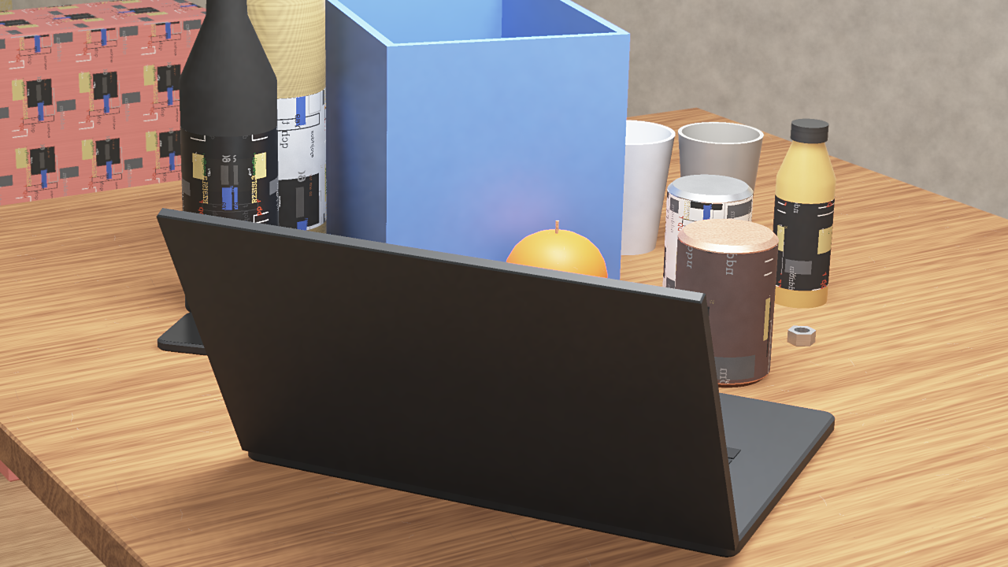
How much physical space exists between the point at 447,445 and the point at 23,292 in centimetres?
54.8

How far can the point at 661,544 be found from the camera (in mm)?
1321

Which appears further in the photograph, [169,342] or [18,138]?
[18,138]

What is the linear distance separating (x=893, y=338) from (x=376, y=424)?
0.51 m

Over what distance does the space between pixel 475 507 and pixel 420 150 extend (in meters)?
0.39

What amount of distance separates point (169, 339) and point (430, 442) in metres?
0.35

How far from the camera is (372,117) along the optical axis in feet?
5.55

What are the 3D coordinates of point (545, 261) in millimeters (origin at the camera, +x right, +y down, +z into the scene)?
(32, -17, 1647)

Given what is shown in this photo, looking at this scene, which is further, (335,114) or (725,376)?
(335,114)

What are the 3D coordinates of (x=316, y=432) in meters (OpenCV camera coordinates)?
(-0.121, 0.096, 1.380)

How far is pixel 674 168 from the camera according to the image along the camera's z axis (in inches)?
84.14

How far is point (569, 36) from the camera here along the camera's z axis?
1680 mm

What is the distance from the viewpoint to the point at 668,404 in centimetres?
122.5

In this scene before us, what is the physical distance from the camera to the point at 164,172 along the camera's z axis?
3.46 meters

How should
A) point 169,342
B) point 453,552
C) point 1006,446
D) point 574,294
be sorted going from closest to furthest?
point 574,294, point 453,552, point 1006,446, point 169,342

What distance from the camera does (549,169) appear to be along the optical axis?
1709mm

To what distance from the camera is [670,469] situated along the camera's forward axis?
4.157 feet
